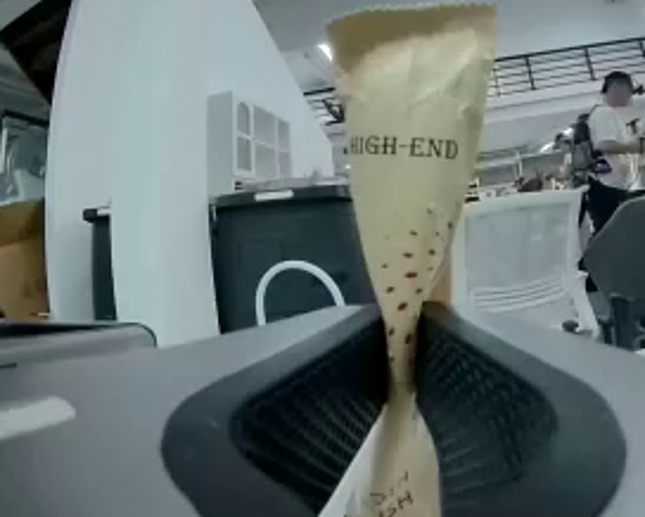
<question>Compare the depth of the spot at [226, 328] and the spot at [470, 288]. Which is farther?</question>
<answer>The spot at [226, 328] is the more distant one.</answer>
<question>whats closer to the camera the spot at [307, 390] or the spot at [264, 143]</question>
<answer>The spot at [307, 390], by the look of it.</answer>
<question>Say the depth of the spot at [553, 81]. Use metres.</question>
<answer>4.65 meters or so.</answer>
<question>need distance the spot at [553, 81] to the spot at [470, 288]
Use metres.</question>
<answer>5.73 meters or so.</answer>
